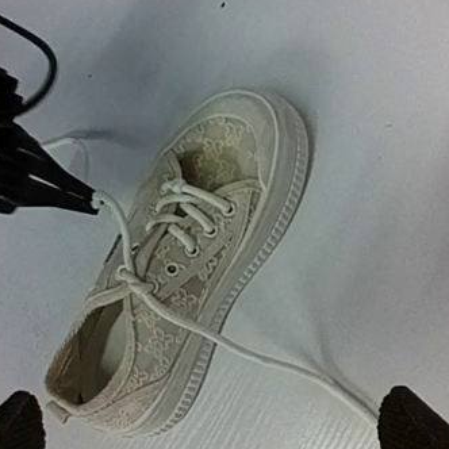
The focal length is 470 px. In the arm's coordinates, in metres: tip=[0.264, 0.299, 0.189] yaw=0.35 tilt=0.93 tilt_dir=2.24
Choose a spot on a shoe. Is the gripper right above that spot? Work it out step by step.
Shoe: pixel (214, 207)
Going straight down, the gripper lands at: (339, 379)
Offset right in the image ≈ -0.059 m
Offset up in the image ≈ 0.103 m
Image right, in the arm's axes = (cos(yaw), sin(yaw)) = (cos(0.35), sin(0.35)) = (0.939, 0.343)
Image up, in the arm's axes = (-sin(yaw), cos(yaw)) = (-0.343, 0.939)
Move = offset right * image right + offset up * image up = -0.059 * (0.939, 0.343) + 0.103 * (-0.343, 0.939) = (-0.091, 0.076) m
Goal = tip + move = (0.264, 0.299) + (-0.091, 0.076) = (0.173, 0.375) m
Distance to move = sqrt((-0.091)^2 + 0.076^2) = 0.119 m
Lined up (within 0.02 m)? 0.119 >= 0.02, so no
